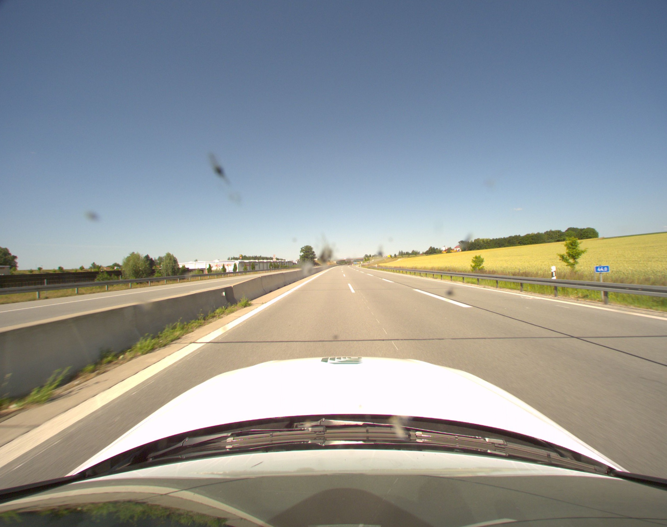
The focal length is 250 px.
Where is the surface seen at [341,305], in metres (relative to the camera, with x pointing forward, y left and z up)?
(9.12, -0.11, -1.58)

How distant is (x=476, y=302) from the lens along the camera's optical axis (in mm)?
9381

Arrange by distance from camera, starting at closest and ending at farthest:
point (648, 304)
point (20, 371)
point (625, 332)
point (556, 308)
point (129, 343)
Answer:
point (20, 371) < point (129, 343) < point (625, 332) < point (556, 308) < point (648, 304)

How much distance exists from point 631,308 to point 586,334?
5090 millimetres

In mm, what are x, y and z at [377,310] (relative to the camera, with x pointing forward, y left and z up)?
(8017, -1269, -1541)

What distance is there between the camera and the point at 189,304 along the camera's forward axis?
689 centimetres

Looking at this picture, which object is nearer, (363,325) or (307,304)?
(363,325)

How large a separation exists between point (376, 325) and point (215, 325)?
4098 millimetres

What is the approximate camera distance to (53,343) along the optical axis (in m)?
3.54

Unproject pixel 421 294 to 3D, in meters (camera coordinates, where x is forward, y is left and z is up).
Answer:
(12.02, -4.00, -1.55)

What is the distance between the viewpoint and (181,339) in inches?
208

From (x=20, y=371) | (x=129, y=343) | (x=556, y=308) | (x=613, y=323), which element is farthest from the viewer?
(x=556, y=308)

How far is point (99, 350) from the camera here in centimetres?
410

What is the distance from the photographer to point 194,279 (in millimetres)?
30475

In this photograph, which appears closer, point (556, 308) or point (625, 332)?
point (625, 332)

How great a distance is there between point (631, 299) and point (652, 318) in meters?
4.46

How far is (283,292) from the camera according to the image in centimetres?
1387

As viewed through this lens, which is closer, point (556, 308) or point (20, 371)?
point (20, 371)

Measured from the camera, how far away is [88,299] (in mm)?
13430

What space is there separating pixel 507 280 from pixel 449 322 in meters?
9.97

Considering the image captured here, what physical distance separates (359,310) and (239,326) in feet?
11.9

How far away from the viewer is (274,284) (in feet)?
53.7

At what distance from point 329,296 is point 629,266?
30830 millimetres
